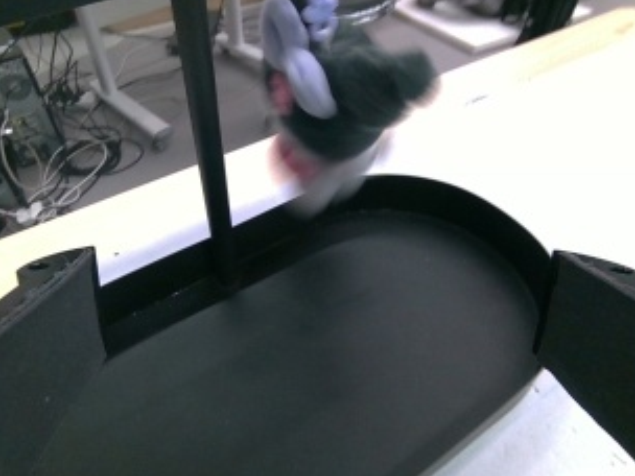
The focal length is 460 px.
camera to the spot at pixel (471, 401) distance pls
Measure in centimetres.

22.1 cm from the camera.

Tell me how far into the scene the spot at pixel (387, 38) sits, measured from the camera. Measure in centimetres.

215.9 cm from the camera.

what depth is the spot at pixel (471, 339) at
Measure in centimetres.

Looks like 24.5 cm.

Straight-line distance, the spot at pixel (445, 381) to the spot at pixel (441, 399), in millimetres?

It comes to 11 mm.

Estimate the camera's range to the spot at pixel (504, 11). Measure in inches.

Estimated at 88.4 in.

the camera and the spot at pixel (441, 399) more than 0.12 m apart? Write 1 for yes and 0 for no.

1

